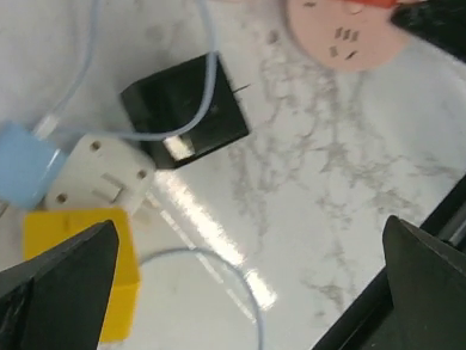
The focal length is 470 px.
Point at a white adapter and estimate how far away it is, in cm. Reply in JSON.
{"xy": [105, 172], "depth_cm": 31.0}
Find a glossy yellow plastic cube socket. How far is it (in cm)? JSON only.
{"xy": [47, 228], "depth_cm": 26.6}
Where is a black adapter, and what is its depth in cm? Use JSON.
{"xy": [164, 100], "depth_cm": 28.3}
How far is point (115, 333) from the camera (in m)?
0.279
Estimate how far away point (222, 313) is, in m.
0.365
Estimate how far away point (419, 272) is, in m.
0.117
